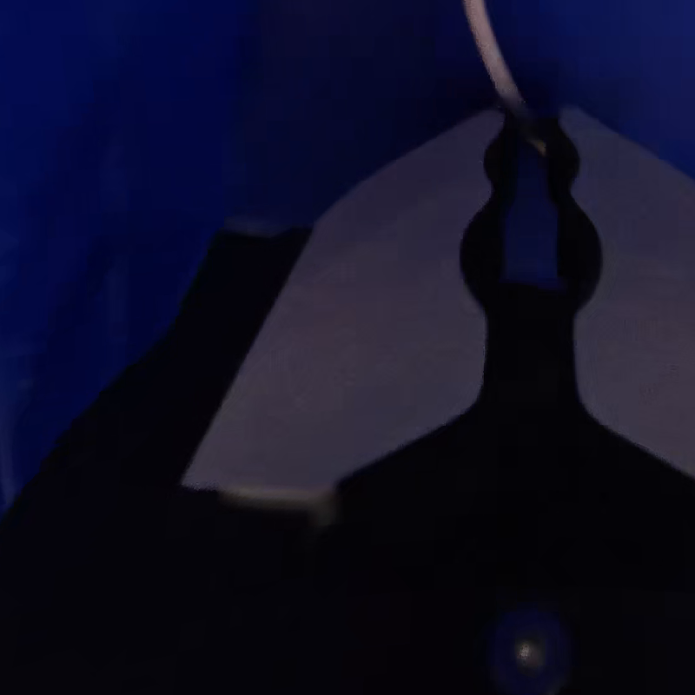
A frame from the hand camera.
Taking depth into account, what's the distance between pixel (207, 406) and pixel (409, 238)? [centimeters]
3.2cm
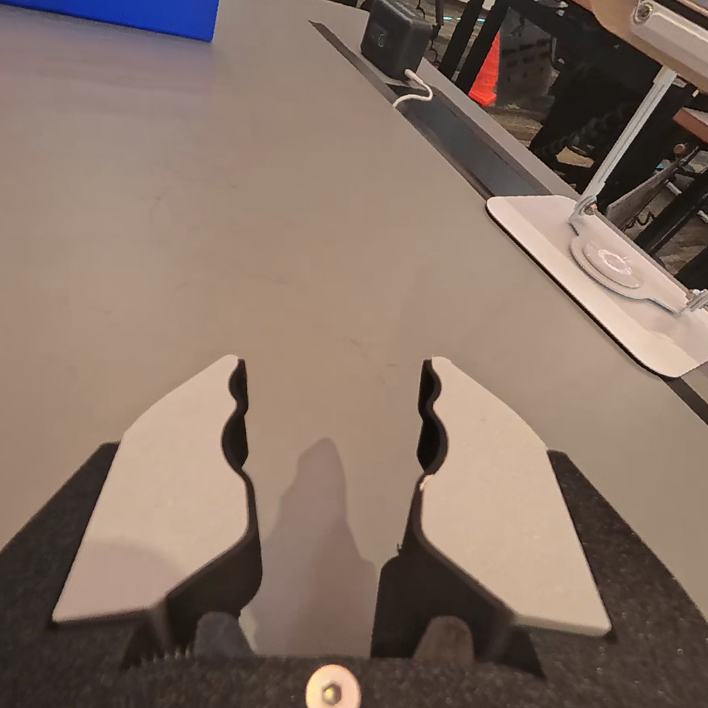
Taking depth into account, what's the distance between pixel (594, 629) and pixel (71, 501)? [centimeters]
8.5cm
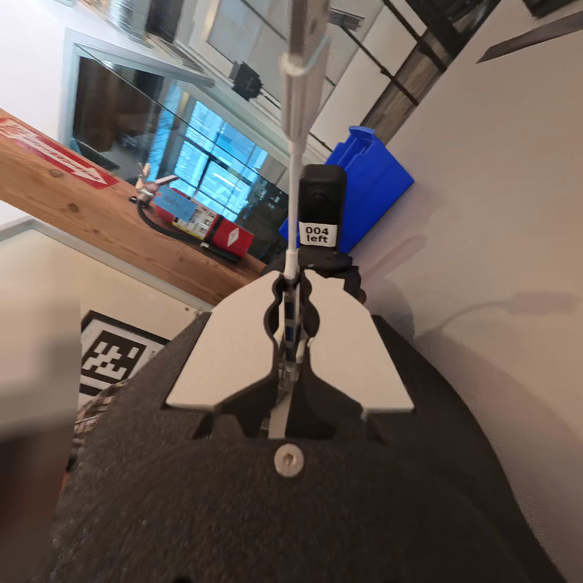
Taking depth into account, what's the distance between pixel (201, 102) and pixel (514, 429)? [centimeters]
501.5cm
